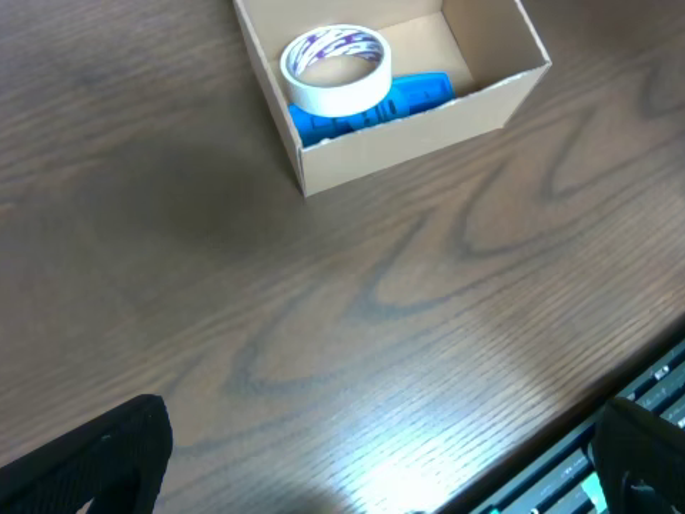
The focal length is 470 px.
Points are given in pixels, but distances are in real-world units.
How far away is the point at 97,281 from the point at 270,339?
5.58 inches

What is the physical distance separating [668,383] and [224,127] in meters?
0.42

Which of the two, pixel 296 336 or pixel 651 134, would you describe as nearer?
pixel 296 336

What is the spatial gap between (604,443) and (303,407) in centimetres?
29.3

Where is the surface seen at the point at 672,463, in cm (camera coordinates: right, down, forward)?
(5.1, 3.2, 6.7)

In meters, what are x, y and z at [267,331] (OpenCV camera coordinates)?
(-0.058, 0.059, 0.370)

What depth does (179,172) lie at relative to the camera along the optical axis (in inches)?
15.58

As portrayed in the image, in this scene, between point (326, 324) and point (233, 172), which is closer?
point (326, 324)

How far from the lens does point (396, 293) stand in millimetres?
378

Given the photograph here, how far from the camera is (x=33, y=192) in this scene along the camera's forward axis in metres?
0.39

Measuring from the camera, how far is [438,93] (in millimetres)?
388

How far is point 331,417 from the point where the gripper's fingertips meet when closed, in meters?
0.28

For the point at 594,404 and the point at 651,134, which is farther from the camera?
the point at 651,134

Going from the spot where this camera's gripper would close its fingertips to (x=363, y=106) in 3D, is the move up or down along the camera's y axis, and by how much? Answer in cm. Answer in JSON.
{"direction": "up", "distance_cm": 15.5}

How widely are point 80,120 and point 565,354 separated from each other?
1.473 ft

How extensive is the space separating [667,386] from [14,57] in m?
0.61

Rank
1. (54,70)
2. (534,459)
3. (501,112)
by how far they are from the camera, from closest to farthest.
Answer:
1. (534,459)
2. (501,112)
3. (54,70)

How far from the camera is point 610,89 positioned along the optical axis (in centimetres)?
42.1

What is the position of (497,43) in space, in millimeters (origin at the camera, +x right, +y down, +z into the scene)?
(127, -175, 369)

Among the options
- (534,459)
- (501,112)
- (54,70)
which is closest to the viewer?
(534,459)

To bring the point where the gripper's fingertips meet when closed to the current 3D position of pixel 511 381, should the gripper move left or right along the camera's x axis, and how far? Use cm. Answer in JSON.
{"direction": "right", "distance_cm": 13.0}

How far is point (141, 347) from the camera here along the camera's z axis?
14.42 inches

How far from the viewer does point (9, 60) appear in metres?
0.41

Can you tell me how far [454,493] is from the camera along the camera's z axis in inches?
13.65

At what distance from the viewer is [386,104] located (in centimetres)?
38.0

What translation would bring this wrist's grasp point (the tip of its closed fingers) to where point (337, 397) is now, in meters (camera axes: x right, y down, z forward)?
(-0.010, 0.075, 0.265)

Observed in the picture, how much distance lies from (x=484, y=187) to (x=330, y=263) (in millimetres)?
150
